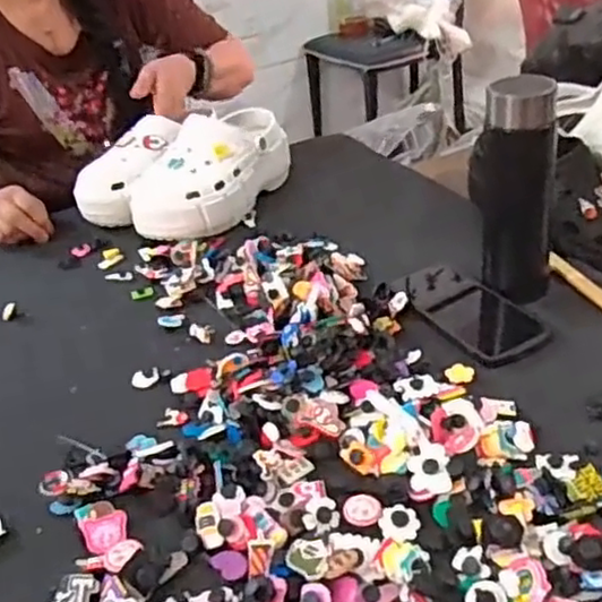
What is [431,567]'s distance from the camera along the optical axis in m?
0.476

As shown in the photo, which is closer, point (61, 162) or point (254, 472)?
point (254, 472)

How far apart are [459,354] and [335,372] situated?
0.396 ft

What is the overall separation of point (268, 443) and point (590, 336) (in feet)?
1.010

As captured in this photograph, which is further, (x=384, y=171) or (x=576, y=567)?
(x=384, y=171)

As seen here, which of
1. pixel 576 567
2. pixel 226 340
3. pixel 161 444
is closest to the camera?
pixel 576 567

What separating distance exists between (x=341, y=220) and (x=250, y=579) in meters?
0.536

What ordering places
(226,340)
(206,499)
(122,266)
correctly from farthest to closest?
(122,266), (226,340), (206,499)

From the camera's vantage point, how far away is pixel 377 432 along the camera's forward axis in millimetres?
571

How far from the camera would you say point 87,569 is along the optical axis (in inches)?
19.62

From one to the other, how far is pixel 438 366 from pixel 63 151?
0.764 metres

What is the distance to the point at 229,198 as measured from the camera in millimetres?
900

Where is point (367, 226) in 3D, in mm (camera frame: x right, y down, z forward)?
(81, -90, 907)

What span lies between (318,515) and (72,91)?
2.846 feet

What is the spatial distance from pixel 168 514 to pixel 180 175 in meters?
0.465

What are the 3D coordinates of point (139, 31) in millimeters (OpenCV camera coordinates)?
(-254, -424, 1163)

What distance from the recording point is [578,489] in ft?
1.671

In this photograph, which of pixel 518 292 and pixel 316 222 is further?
pixel 316 222

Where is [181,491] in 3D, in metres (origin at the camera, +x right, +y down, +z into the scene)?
(-0.087, 0.139, 0.549)

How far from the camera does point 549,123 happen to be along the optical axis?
64.1 centimetres

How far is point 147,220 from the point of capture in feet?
2.927

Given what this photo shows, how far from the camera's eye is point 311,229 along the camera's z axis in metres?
0.920

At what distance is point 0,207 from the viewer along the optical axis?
2.977 feet
